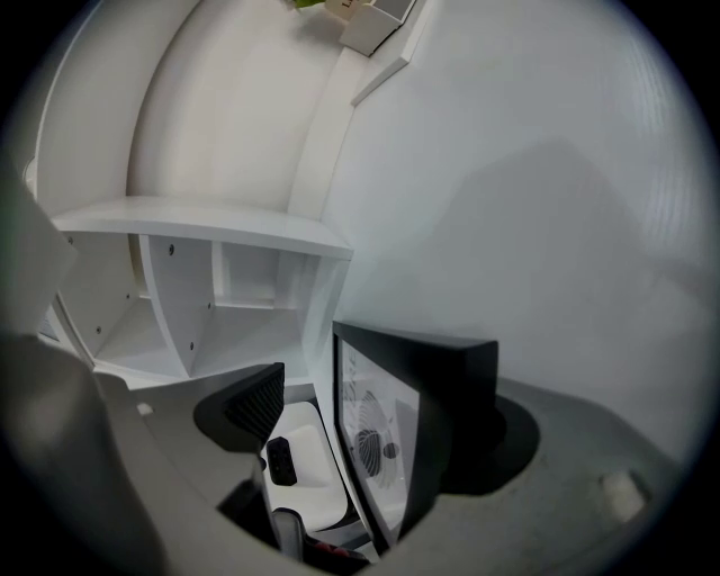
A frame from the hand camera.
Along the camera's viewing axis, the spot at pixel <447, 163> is 9.7cm out.
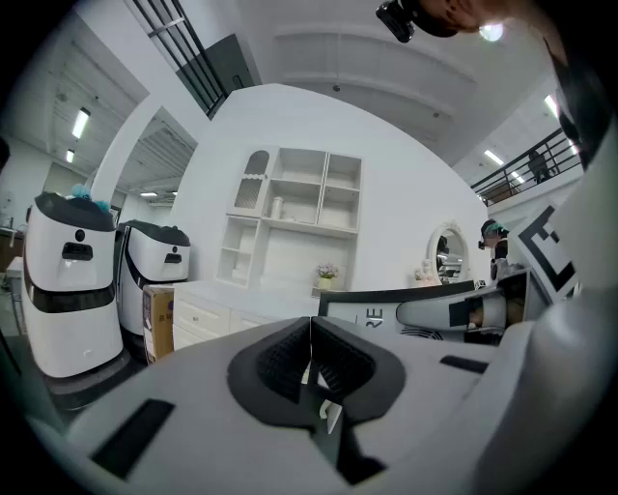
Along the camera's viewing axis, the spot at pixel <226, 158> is 139.4cm out.
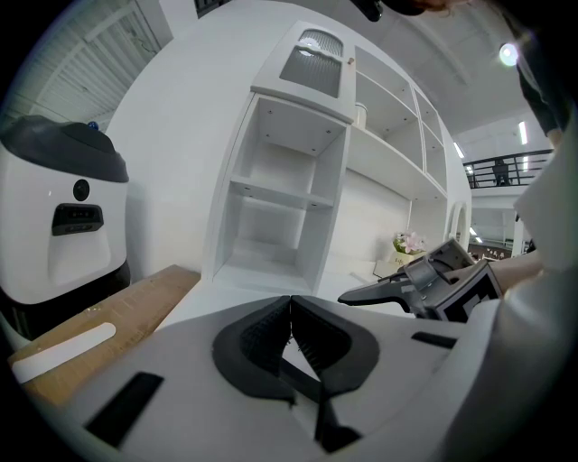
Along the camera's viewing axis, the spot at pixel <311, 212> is 47.3cm out.
